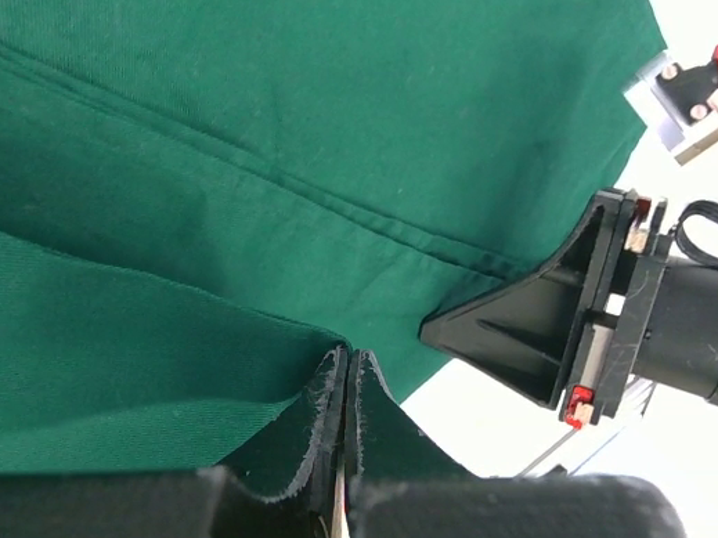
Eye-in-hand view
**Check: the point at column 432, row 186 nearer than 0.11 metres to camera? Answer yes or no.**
No.

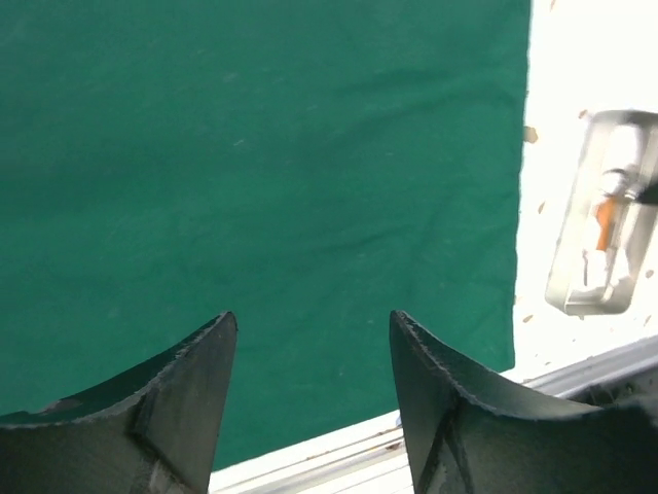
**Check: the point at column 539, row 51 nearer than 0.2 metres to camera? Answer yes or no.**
No.

